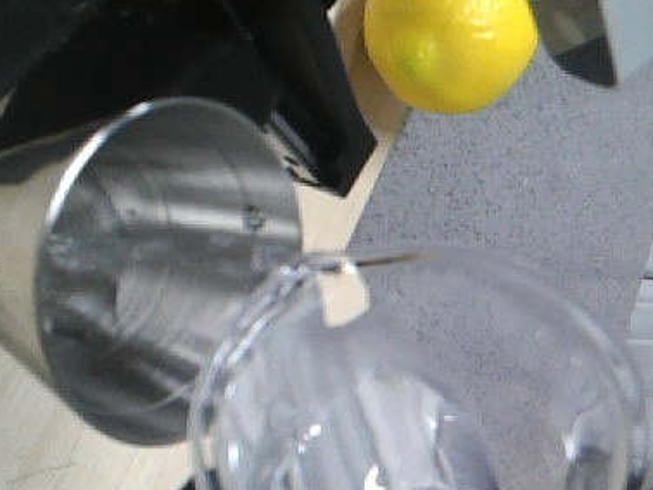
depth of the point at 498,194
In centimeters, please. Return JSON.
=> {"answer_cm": 45.4}
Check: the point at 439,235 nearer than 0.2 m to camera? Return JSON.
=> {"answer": false}
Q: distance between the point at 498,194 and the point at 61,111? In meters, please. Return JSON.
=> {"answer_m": 0.336}
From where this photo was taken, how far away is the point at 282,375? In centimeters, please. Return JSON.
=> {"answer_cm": 11.4}
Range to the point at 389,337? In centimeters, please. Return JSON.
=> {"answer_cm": 11.7}
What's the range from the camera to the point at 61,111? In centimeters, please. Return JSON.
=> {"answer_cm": 14.7}
